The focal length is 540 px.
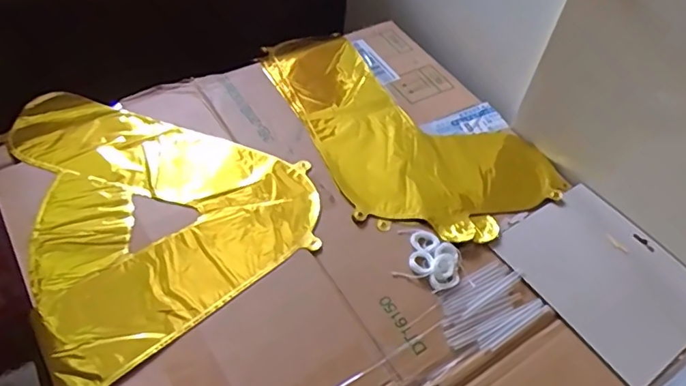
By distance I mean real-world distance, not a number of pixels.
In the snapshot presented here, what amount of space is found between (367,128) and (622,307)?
350 mm

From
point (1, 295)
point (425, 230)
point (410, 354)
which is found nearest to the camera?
point (410, 354)

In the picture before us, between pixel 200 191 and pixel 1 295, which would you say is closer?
pixel 200 191

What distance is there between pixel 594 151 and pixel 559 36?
0.479 feet

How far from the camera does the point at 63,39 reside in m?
1.01

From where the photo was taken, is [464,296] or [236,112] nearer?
[464,296]

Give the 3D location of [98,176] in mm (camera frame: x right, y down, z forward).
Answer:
(-278, -18, 618)

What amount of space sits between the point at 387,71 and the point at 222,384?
0.48 m

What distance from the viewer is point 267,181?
24.21 inches

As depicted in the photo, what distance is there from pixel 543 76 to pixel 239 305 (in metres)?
0.43

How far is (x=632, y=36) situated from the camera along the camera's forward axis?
56.5 cm

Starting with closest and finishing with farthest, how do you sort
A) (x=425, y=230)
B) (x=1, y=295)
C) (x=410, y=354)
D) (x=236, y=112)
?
(x=410, y=354) < (x=425, y=230) < (x=236, y=112) < (x=1, y=295)

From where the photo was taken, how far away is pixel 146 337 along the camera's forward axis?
50.1 centimetres

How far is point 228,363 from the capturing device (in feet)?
1.60

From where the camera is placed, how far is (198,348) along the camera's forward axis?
494 mm

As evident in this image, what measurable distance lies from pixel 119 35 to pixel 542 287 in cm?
89.4

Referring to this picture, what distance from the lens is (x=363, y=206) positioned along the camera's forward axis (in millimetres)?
605

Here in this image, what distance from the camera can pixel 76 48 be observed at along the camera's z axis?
1.04m

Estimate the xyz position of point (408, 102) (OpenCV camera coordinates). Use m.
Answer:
(0.087, -0.121, 0.726)

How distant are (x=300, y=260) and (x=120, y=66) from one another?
0.77m

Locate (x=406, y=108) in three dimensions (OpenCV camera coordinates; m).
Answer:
(0.083, -0.111, 0.716)

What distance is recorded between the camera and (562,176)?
0.67 meters
